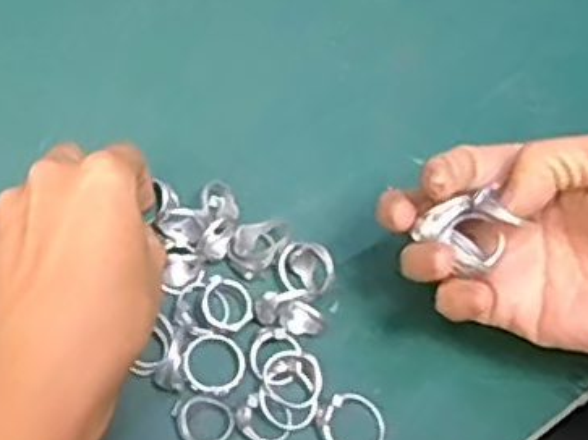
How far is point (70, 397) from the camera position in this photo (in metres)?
0.27

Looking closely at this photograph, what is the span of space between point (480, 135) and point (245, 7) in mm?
125

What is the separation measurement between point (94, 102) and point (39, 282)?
0.476ft

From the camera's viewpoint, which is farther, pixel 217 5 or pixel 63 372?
pixel 217 5

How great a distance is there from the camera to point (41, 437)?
26.1cm

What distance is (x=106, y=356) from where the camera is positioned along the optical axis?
274mm

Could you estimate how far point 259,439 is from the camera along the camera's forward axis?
0.35 metres

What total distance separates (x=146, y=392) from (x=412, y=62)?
0.20 meters

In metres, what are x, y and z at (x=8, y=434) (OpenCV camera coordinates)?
(-0.084, 0.064, 0.259)

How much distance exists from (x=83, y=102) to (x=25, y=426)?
18.3 cm

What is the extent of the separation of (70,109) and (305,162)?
0.11 meters

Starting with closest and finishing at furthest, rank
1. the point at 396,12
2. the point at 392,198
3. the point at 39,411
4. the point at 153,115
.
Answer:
the point at 39,411 → the point at 392,198 → the point at 153,115 → the point at 396,12

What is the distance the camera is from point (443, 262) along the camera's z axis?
32.2 centimetres

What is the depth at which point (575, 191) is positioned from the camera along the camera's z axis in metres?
0.33

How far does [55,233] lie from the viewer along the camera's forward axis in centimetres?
28.9

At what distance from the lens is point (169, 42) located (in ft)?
1.39

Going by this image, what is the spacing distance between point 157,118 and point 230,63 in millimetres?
46

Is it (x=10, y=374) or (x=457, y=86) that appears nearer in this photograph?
(x=10, y=374)

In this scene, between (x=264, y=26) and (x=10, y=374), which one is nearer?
(x=10, y=374)

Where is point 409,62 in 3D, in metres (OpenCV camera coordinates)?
(0.053, -0.074, 0.440)

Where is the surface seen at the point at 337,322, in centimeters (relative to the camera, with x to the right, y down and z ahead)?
(1.7, 4.3, 38.1)

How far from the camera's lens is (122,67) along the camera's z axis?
412 mm

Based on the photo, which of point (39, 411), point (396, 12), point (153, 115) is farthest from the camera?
point (396, 12)
